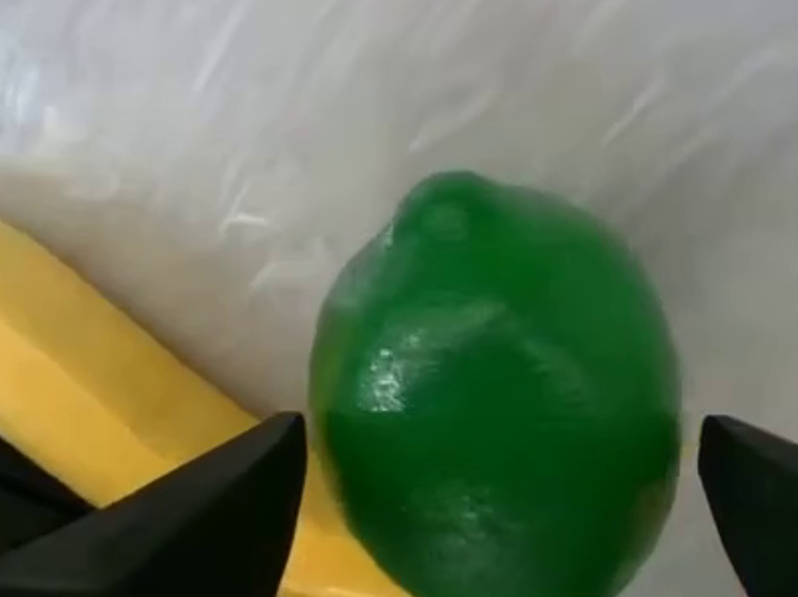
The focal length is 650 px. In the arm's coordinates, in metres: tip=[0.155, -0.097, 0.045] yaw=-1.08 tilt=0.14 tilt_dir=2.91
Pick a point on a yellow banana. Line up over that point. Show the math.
Yellow banana: pixel (21, 343)
Where the gripper would land: (506, 441)
Gap right in the image ≈ -0.105 m
Gap up in the image ≈ 0.001 m
Image right, in the arm's axes = (cos(yaw), sin(yaw)) = (cos(-1.08), sin(-1.08)) = (0.471, -0.882)
Image up, in the arm's axes = (-sin(yaw), cos(yaw)) = (0.882, 0.471)
Move = gap right · image right + gap up · image up = -0.105 · (0.471, -0.882) + 0.001 · (0.882, 0.471) = (-0.049, 0.093) m
Target = tip + move = (0.155, -0.097) + (-0.049, 0.093) = (0.106, -0.004) m
Length of the move = √((-0.049)² + 0.093²) = 0.105 m
Lined up already (within 0.02 m)? 0.105 ≥ 0.02, so no
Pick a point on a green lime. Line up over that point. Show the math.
Green lime: pixel (492, 433)
Where the gripper would land: (506, 441)
Gap right in the image ≈ -0.003 m
Gap up in the image ≈ 0.009 m
Image right, in the arm's axes = (cos(yaw), sin(yaw)) = (cos(-1.08), sin(-1.08)) = (0.471, -0.882)
Image up, in the arm's axes = (-sin(yaw), cos(yaw)) = (0.882, 0.471)
Move = gap right · image right + gap up · image up = -0.003 · (0.471, -0.882) + 0.009 · (0.882, 0.471) = (0.007, 0.007) m
Target = tip + move = (0.155, -0.097) + (0.007, 0.007) = (0.162, -0.090) m
Length of the move = √(0.007² + 0.007²) = 0.010 m
Lined up already (within 0.02 m)? 0.010 < 0.02, so yes
